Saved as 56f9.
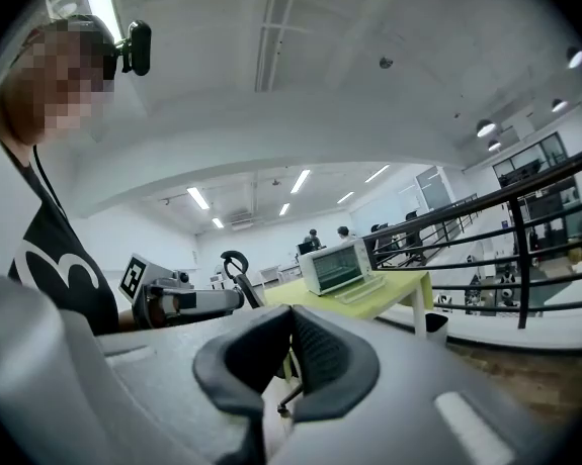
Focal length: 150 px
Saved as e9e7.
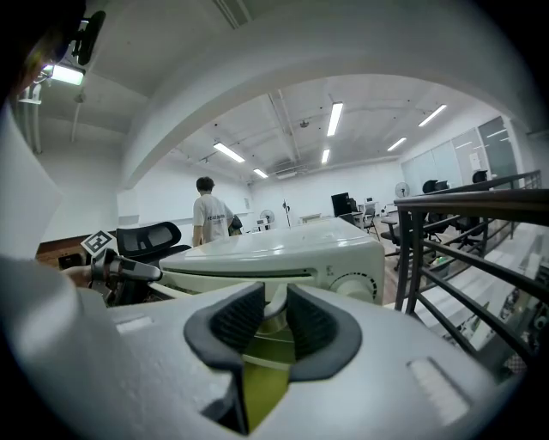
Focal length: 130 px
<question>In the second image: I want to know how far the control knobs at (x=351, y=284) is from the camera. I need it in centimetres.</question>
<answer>About 11 centimetres</answer>
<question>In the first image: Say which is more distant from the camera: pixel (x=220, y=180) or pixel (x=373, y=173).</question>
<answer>Pixel (x=373, y=173)</answer>
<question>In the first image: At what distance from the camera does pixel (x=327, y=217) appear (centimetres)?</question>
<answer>About 603 centimetres</answer>
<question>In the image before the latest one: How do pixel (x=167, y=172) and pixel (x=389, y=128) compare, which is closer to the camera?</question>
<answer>Pixel (x=167, y=172)</answer>
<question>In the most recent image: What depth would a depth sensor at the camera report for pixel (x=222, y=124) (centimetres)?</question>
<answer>About 243 centimetres</answer>
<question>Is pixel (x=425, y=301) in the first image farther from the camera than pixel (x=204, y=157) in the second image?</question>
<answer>No</answer>
